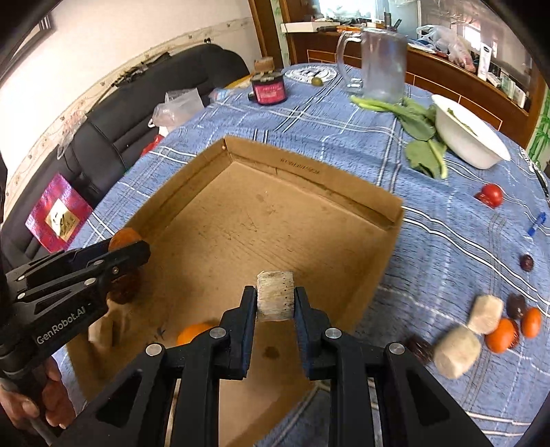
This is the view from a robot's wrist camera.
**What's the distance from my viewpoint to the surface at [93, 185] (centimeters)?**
71.7 centimeters from the camera.

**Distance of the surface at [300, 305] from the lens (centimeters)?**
It's about 9.4 centimeters away.

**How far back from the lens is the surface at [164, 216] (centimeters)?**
Maybe 20.8 centimeters.

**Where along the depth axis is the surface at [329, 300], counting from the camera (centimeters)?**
Estimated at 14.7 centimeters.

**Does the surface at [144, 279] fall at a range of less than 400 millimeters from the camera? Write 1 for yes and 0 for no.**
1

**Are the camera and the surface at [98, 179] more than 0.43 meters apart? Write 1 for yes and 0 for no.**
1

